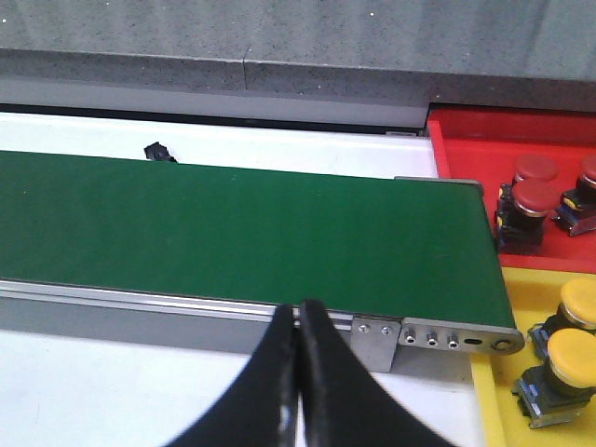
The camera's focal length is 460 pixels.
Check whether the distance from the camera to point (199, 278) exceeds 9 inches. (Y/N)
Y

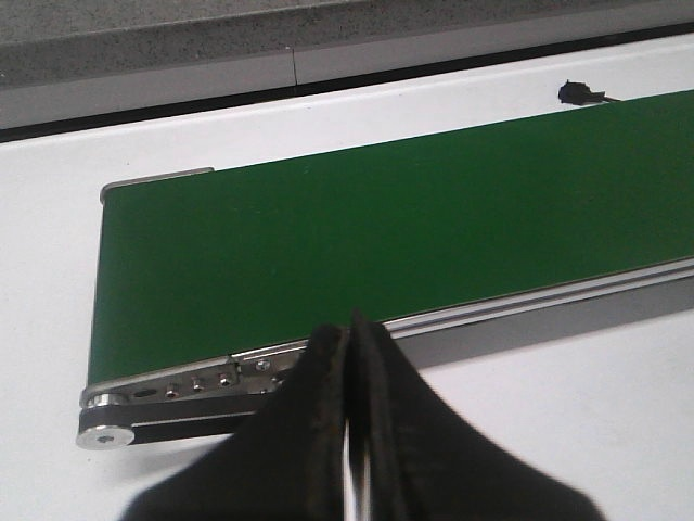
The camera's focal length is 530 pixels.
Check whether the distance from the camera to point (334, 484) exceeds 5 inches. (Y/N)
N

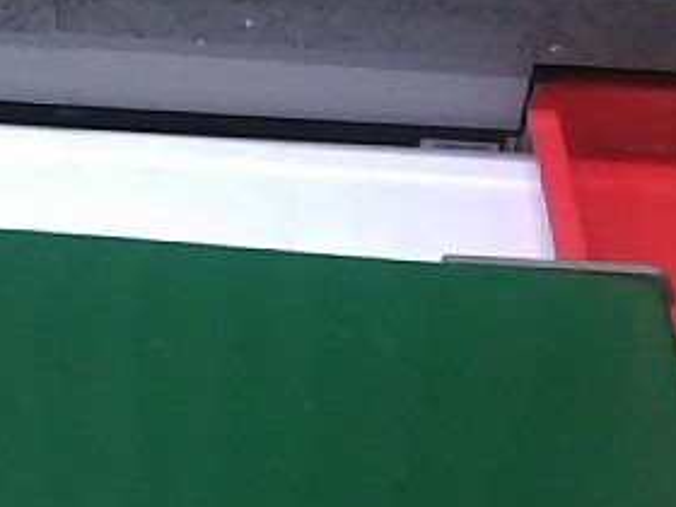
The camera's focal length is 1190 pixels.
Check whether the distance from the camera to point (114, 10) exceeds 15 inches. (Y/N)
Y

